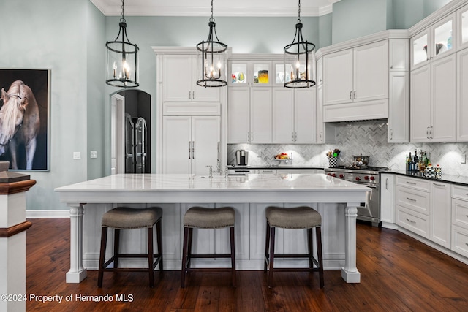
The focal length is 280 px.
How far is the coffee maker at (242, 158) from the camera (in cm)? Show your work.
Edges: (241, 149), (241, 165)
True span ~ 31.3 cm
Span in pixels = 165 - 149 = 16 px
Depth = focal length * true span / span in pixels = 280 * 31.3 / 16 = 547.8 cm
